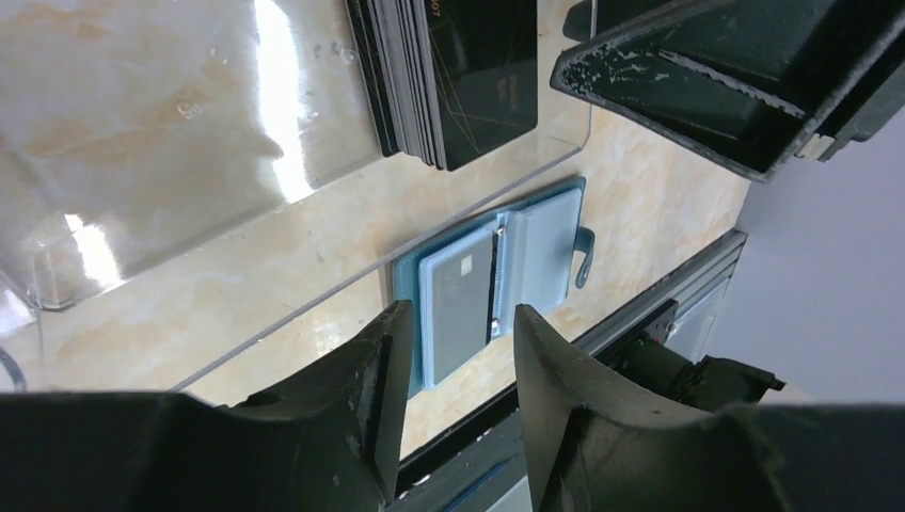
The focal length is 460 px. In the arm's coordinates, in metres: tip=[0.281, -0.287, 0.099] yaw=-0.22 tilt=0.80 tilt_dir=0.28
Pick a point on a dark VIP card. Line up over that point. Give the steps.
Dark VIP card: pixel (481, 31)
Spot straight below the gripper: (333, 230)
Gap right in the image ~ 0.047 m
Gap up in the image ~ 0.079 m
Image right, in the arm's axes = (cos(yaw), sin(yaw)) = (cos(-0.22), sin(-0.22)) = (0.976, -0.218)
Image up, in the arm's axes = (-sin(yaw), cos(yaw)) = (0.218, 0.976)
Move = gap right * image right + gap up * image up = 0.047 * (0.976, -0.218) + 0.079 * (0.218, 0.976) = (0.063, 0.067) m
New position = tip + move = (0.281, -0.287) + (0.063, 0.067) = (0.344, -0.220) m
Length of the move = sqrt(0.063**2 + 0.067**2) = 0.092 m
Lined up before the move (within 0.02 m)? 0.092 >= 0.02, so no
